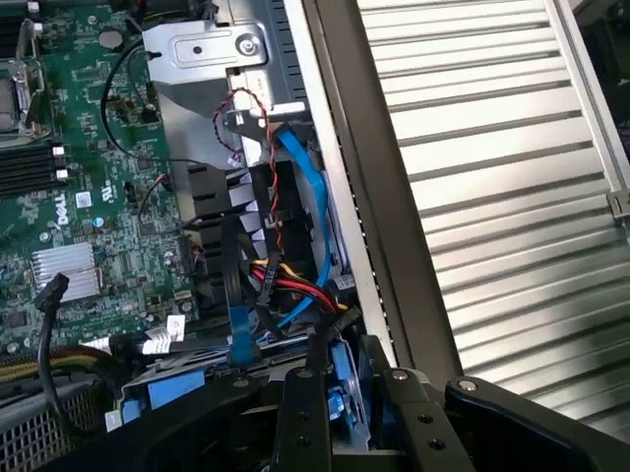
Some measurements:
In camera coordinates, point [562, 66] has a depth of 47.4 cm.
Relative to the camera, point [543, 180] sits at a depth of 44.3 cm.
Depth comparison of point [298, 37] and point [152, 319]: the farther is point [152, 319].
